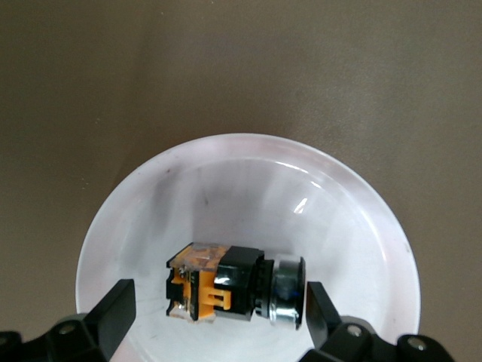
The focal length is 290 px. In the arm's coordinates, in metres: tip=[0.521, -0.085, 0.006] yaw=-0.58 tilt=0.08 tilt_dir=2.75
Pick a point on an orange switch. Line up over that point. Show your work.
Orange switch: at (230, 289)
Going straight down, the gripper lands at: (223, 288)
Offset right in the image ≈ 0.006 m
Offset up in the image ≈ 0.012 m
Image right, in the arm's axes = (cos(yaw), sin(yaw)) = (cos(-0.58), sin(-0.58)) = (0.836, -0.548)
Image up, in the arm's axes = (-sin(yaw), cos(yaw)) = (0.548, 0.836)
Move = offset right * image right + offset up * image up = 0.006 * (0.836, -0.548) + 0.012 * (0.548, 0.836) = (0.012, 0.007) m
Target = tip + move = (0.521, -0.085) + (0.012, 0.007) = (0.533, -0.078) m
Length of the move = sqrt(0.012^2 + 0.007^2) = 0.014 m
Lined up already (within 0.02 m)? 0.014 < 0.02, so yes
